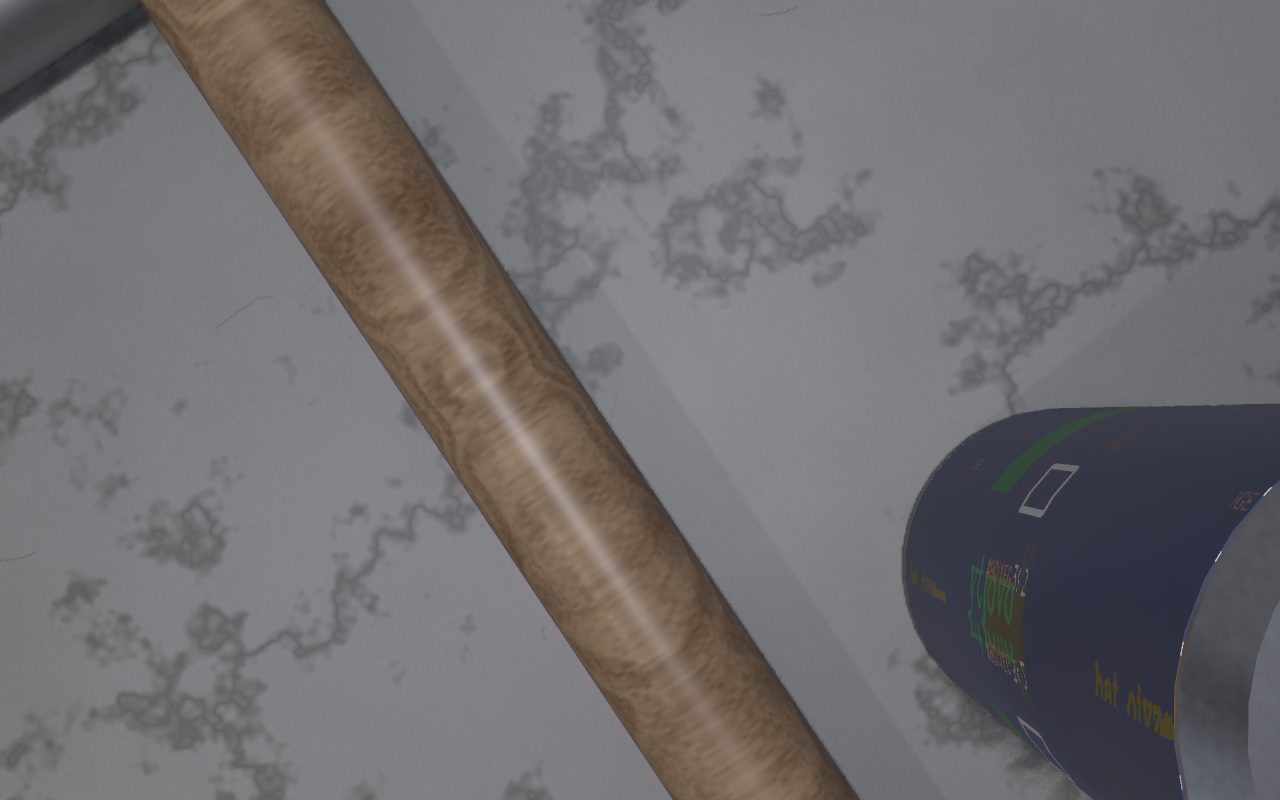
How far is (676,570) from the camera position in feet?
0.75

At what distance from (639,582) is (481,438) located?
0.03 meters

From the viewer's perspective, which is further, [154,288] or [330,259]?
[154,288]

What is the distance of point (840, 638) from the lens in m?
0.25

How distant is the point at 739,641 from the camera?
0.23 meters

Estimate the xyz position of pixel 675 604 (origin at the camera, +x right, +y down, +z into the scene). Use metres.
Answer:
(0.005, 0.032, 0.228)

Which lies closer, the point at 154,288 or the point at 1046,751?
the point at 1046,751

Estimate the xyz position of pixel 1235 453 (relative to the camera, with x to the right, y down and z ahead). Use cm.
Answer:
(5.5, 0.5, 13.8)

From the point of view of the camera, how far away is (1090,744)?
0.490ft

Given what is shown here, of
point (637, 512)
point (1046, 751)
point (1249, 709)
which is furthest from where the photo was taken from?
point (637, 512)

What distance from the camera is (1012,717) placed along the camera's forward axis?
191 mm

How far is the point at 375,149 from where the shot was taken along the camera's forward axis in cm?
22.9

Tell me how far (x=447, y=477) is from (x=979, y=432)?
90 millimetres

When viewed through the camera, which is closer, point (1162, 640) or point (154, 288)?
point (1162, 640)

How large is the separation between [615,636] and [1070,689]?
89 millimetres

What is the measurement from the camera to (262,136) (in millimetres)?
229

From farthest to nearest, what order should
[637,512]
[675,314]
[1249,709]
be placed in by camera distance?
[675,314]
[637,512]
[1249,709]

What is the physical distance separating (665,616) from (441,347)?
0.05 m

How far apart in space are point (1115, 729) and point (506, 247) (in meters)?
0.14

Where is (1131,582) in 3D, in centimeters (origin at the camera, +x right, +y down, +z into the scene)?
(4.6, 1.7, 13.9)

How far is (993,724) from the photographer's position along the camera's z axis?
251 millimetres

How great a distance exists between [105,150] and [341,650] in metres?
0.09

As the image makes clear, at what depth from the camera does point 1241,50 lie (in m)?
0.25
